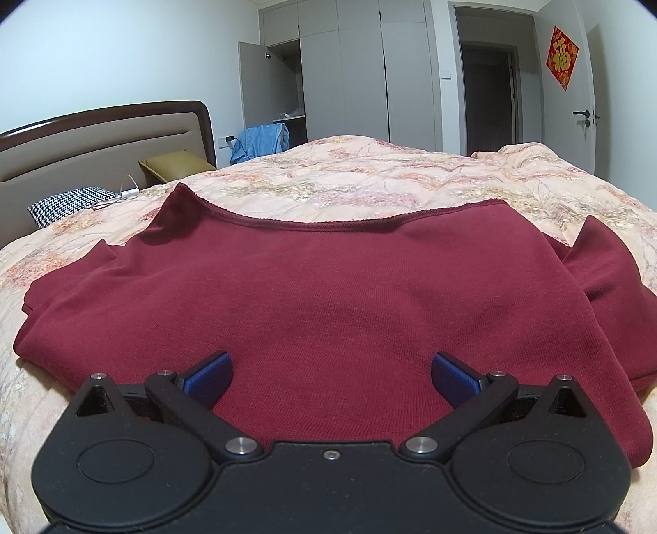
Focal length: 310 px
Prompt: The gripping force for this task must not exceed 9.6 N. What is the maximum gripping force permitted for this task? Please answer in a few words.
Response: 9.6 N

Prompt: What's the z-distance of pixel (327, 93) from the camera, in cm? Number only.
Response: 257

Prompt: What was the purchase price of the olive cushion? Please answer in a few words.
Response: The photo cannot show that.

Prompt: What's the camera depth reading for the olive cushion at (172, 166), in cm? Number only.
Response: 152

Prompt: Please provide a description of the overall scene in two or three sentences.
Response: The photo shows a bedroom in which a maroon fabric item is spread across a bed with patterned, cream and pink bedding, in front of a black two-fingered gripper. A padded headboard and two cushions are visible on the left. Grey cabinets and an open white door bearing a red diamond-shaped decoration stand in the background.

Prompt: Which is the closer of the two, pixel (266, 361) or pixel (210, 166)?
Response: pixel (266, 361)

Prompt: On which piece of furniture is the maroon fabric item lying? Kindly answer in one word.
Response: Bed

